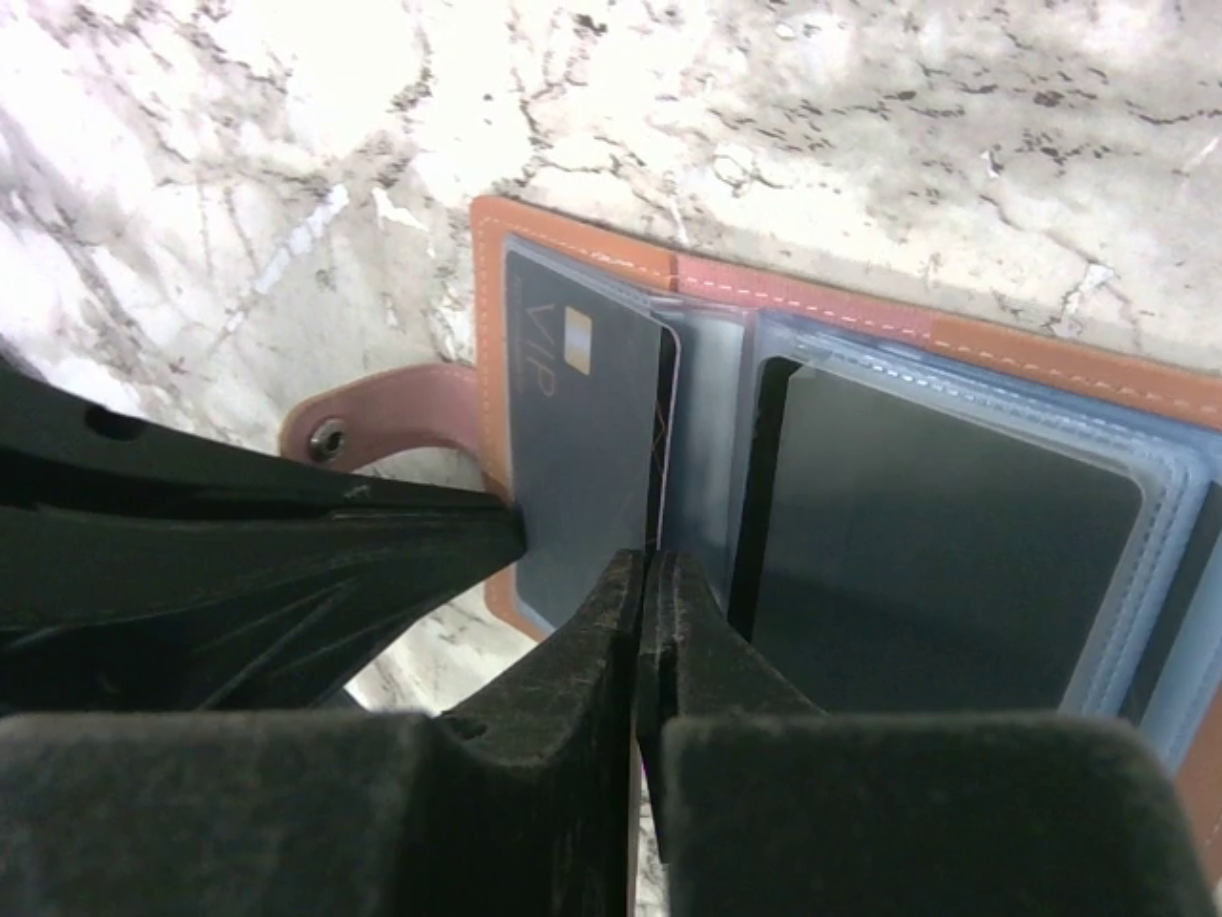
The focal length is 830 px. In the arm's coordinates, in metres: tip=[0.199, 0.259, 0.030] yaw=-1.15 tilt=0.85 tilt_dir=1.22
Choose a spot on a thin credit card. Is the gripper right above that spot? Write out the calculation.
Thin credit card: pixel (592, 352)
Spot straight below the gripper: (714, 534)
Gap right in the picture ≈ -0.022 m
Gap up in the picture ≈ 0.035 m
Picture right, in the arm's axes = (cos(yaw), sin(yaw)) = (cos(-1.15), sin(-1.15)) = (0.408, -0.913)
Picture up, in the arm's axes = (-sin(yaw), cos(yaw)) = (0.913, 0.408)
Move = gap right × picture right + gap up × picture up = -0.022 × (0.408, -0.913) + 0.035 × (0.913, 0.408) = (0.023, 0.034) m
New position = tip + move = (0.199, 0.259) + (0.023, 0.034) = (0.222, 0.293) m
Length of the move = √(0.023² + 0.034²) = 0.041 m
Lined up (within 0.02 m)? 0.041 ≥ 0.02, so no
